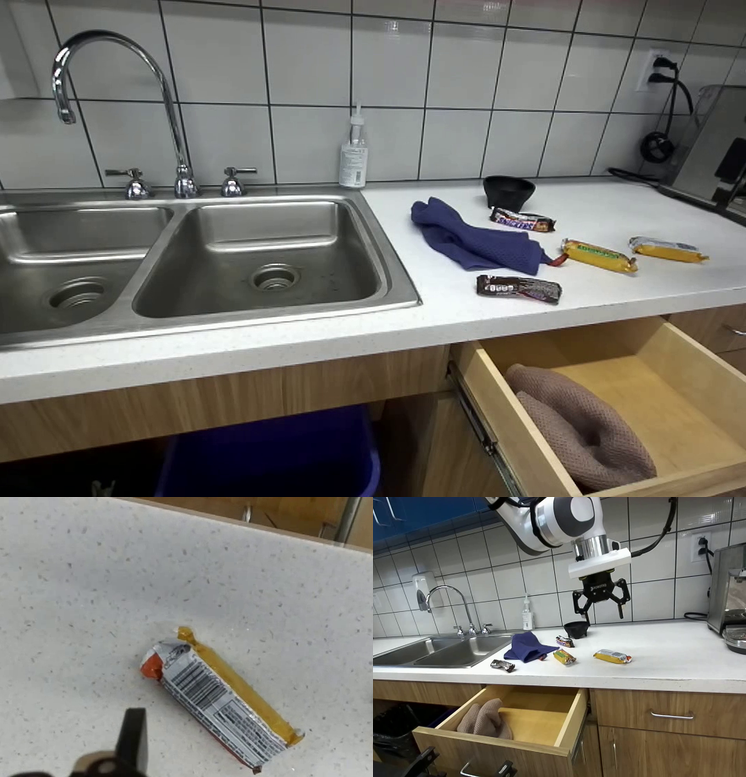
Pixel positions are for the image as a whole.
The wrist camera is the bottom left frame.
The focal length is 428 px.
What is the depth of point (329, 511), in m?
1.035
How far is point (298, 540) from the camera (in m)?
0.267
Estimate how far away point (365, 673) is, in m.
0.298
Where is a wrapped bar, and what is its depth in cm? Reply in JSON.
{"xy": [219, 702], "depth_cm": 29.0}
